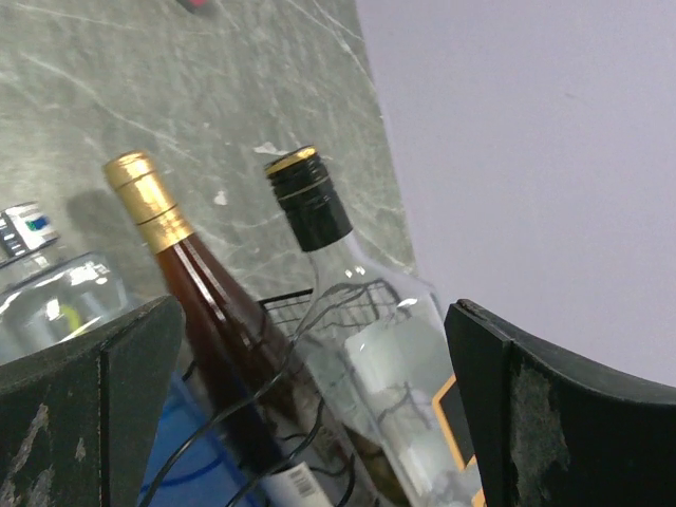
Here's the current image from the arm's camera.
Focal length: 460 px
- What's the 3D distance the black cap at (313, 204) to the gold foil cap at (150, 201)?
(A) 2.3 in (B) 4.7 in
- (B) 4.7 in
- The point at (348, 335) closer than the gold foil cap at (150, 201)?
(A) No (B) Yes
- (B) Yes
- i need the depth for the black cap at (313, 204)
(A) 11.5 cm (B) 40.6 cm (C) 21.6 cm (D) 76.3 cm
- (C) 21.6 cm
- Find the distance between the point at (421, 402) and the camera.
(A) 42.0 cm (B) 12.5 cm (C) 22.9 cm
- (C) 22.9 cm
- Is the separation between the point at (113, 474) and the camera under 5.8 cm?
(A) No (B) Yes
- (A) No
